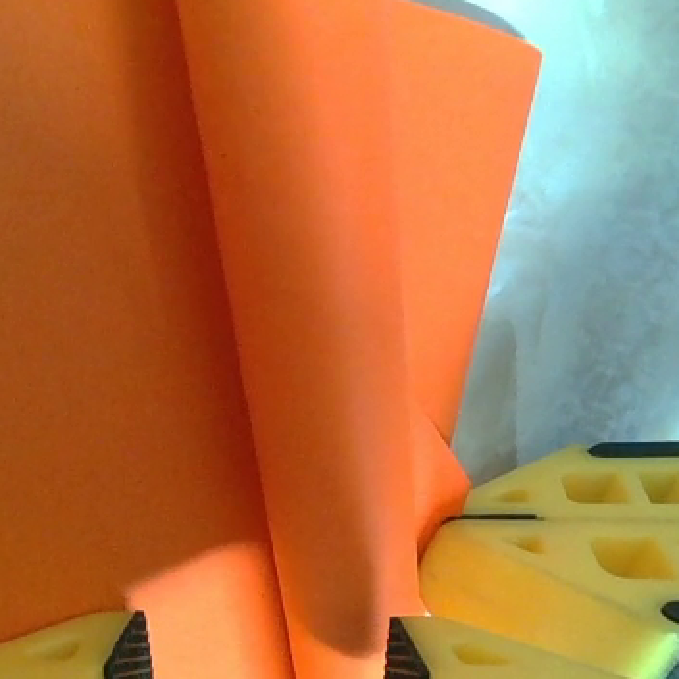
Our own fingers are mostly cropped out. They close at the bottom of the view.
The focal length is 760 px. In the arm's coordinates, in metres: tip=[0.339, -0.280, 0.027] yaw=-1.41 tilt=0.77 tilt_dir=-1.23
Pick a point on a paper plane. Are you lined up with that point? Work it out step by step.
Paper plane: pixel (2, 291)
Spot straight below the gripper: (216, 614)
Gap right in the image ≈ -0.024 m
Gap up in the image ≈ 0.047 m
Image right, in the arm's axes = (cos(yaw), sin(yaw)) = (cos(-1.41), sin(-1.41)) = (0.160, -0.987)
Image up, in the arm's axes = (-sin(yaw), cos(yaw)) = (0.987, 0.160)
Move = gap right × image right + gap up × image up = -0.024 × (0.160, -0.987) + 0.047 × (0.987, 0.160) = (0.043, 0.031) m
New position = tip + move = (0.339, -0.280) + (0.043, 0.031) = (0.382, -0.249) m
Length of the move = √(0.043² + 0.031²) = 0.053 m
Lined up (within 0.02 m)? 0.053 ≥ 0.02, so no
